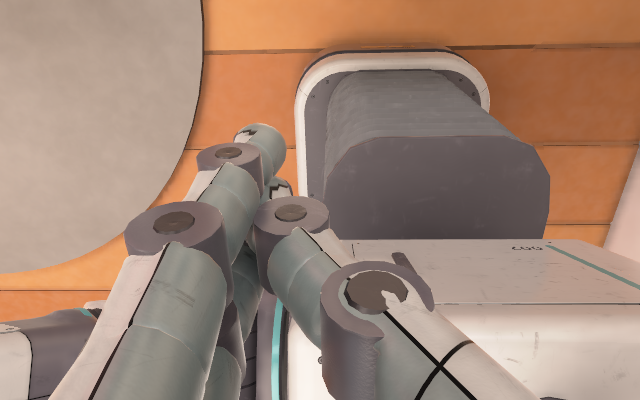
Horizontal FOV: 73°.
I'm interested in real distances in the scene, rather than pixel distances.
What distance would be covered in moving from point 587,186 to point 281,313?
1.39 m

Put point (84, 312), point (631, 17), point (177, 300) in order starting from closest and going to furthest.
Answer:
point (177, 300)
point (84, 312)
point (631, 17)

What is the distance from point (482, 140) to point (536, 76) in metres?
0.84

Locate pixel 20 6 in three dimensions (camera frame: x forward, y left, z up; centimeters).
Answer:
(116.1, 80.6, 52.1)

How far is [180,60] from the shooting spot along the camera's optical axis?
1.22 metres

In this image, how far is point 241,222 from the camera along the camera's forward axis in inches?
3.58

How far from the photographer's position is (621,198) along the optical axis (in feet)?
4.64

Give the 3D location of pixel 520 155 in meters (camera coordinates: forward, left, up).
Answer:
(0.566, -0.263, 0.058)

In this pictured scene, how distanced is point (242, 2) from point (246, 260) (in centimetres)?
120.3

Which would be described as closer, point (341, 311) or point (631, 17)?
point (341, 311)

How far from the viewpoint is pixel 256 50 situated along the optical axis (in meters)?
1.23

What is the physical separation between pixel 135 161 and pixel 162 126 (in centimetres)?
15.9

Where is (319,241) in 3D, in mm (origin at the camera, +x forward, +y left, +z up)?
(94, 0, -9)

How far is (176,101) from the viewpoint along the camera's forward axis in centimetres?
127.7

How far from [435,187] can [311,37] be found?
0.77 m

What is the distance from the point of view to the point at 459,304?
31.6 centimetres

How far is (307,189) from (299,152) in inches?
4.18

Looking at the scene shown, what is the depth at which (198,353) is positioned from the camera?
0.06m

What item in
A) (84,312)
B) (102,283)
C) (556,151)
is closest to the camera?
(84,312)

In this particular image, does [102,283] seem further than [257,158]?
Yes

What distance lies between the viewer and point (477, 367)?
6.1cm

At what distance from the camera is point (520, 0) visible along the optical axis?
114.3 centimetres

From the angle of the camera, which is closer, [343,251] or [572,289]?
[343,251]
